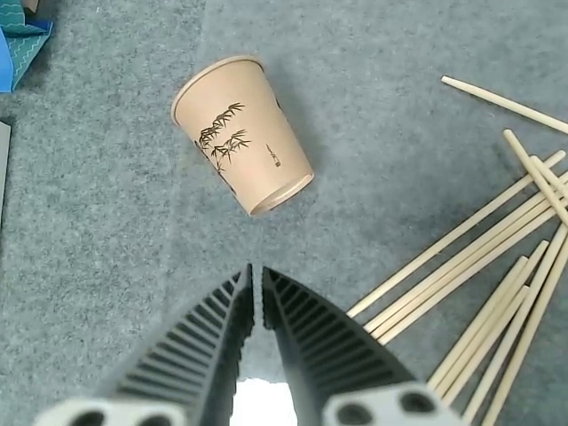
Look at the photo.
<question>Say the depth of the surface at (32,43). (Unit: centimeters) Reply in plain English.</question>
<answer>From the viewpoint of this photo, the surface at (32,43) is 35.2 centimeters away.</answer>
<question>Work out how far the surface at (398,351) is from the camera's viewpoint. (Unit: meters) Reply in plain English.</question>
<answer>The surface at (398,351) is at a depth of 0.269 meters.</answer>
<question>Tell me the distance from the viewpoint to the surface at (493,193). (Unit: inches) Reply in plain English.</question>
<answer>The distance from the camera to the surface at (493,193) is 10.9 inches.</answer>
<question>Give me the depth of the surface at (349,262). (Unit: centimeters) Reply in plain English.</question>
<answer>Looking through the camera, the surface at (349,262) is about 28.5 centimeters away.</answer>
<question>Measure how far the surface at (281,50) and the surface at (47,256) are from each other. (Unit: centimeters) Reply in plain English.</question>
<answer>The 3D distance between the surface at (281,50) and the surface at (47,256) comes to 25.1 centimeters.</answer>
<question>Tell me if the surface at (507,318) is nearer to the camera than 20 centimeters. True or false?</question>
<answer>false</answer>
